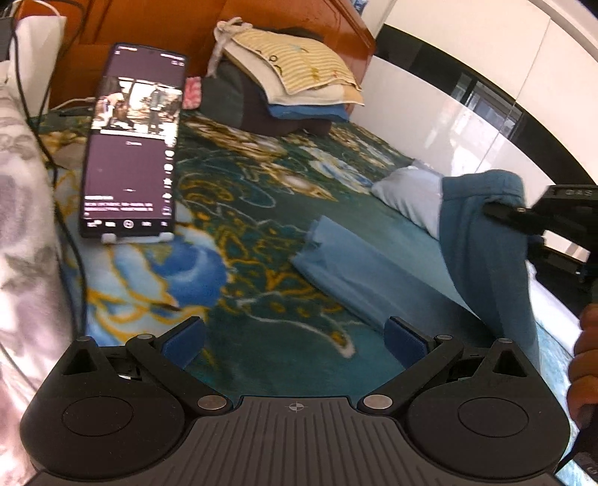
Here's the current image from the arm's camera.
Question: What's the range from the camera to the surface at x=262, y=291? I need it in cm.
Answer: Approximately 20.2 cm.

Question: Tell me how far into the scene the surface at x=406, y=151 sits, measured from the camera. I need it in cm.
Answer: Roughly 172.6 cm.

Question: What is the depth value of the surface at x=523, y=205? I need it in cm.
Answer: It's roughly 18.1 cm from the lens.

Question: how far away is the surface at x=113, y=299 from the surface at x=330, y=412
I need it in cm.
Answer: 14.4 cm

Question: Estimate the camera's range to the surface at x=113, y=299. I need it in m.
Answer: I'd estimate 0.140 m.

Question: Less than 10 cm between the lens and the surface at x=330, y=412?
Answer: Yes

